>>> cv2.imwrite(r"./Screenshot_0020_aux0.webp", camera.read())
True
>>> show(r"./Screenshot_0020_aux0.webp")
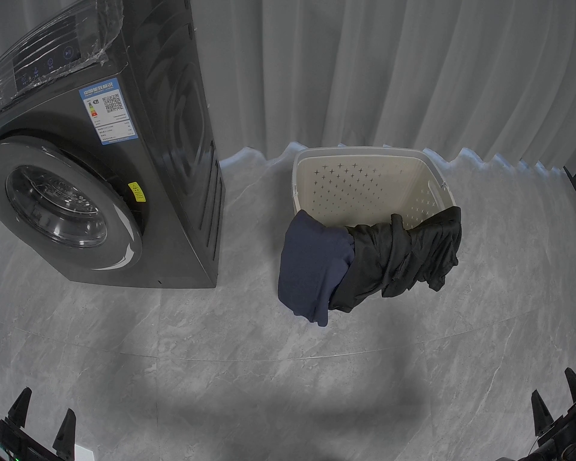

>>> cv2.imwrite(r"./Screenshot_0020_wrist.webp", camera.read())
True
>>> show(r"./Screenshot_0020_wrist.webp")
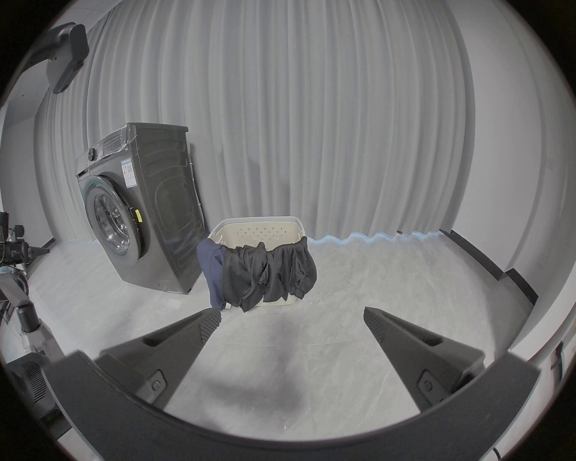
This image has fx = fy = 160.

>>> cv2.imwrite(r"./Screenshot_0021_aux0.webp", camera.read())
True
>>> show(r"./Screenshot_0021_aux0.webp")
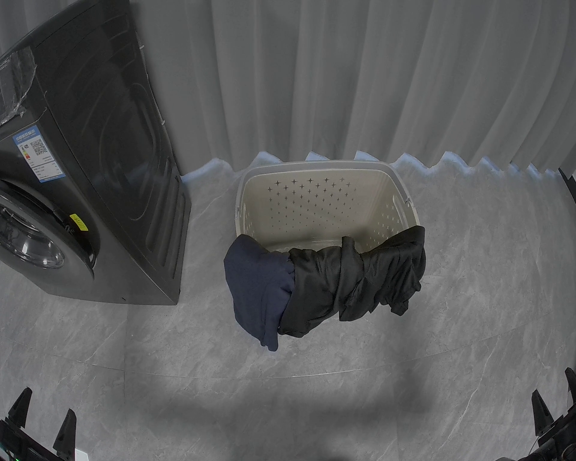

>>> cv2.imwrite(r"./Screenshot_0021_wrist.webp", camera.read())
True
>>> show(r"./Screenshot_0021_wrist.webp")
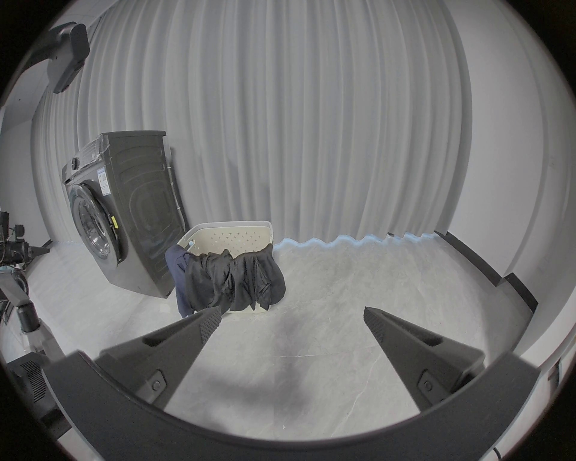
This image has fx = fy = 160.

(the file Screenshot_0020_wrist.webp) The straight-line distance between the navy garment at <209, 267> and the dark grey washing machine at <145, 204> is 368 millimetres.
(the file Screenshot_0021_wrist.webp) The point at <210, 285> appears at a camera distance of 485 millimetres.
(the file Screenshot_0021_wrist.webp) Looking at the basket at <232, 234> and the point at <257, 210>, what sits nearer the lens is the basket at <232, 234>.
